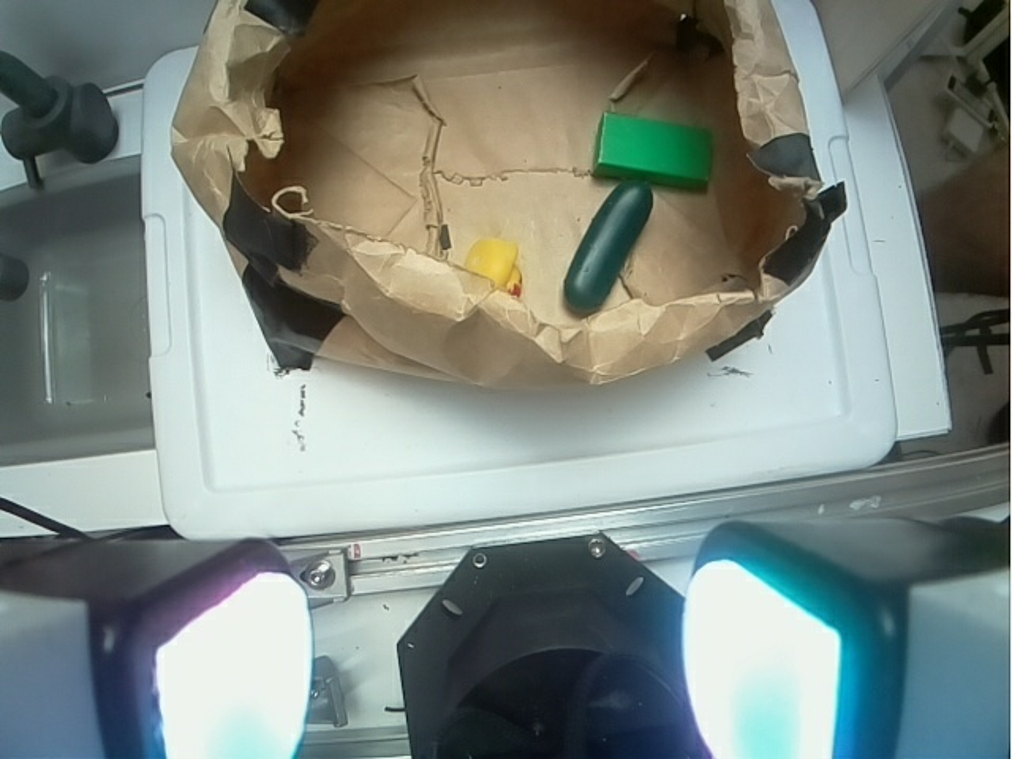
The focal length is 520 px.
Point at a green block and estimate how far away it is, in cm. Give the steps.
Position in the image: (655, 151)
Edge pixels: (595, 143), (712, 161)
Span in pixels = sqrt((712 - 595)^2 + (161 - 143)^2) = 118 px
Actual span ≈ 6.5 cm
Distance = focal length * actual span / span in pixels = 520 * 6.5 / 118 = 28.6 cm
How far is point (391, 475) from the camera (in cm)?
29.0
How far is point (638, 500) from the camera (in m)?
0.285
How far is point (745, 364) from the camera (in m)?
0.289
